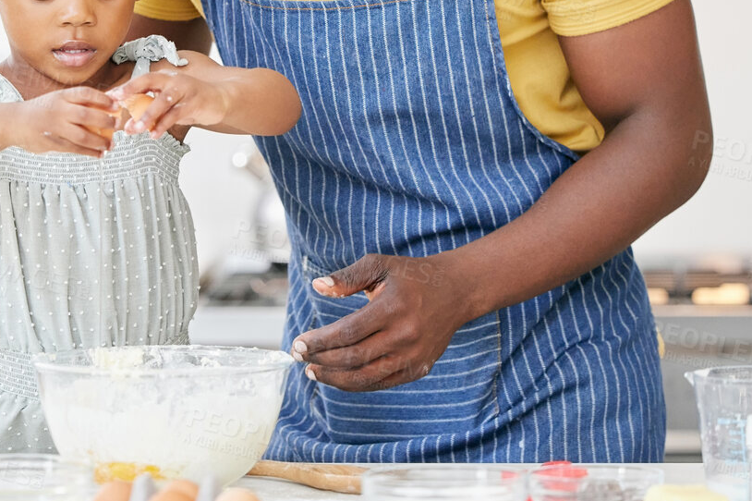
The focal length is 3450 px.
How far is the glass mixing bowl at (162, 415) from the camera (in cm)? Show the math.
Endpoints: (42, 405), (279, 411)
Actual size ≈ 19.2 cm
Size in pixels = √((279 − 42)² + (411 − 405)²) = 237 px
Distance from the camera = focal length × actual size / size in pixels = 3450 × 19.2 / 237 = 279.5 cm
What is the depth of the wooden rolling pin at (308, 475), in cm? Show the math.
Endpoints: (249, 470), (361, 483)
Actual size ≈ 9.6 cm
Size in pixels = √((361 − 249)² + (483 − 470)²) = 113 px
Distance from the camera = focal length × actual size / size in pixels = 3450 × 9.6 / 113 = 293.1 cm
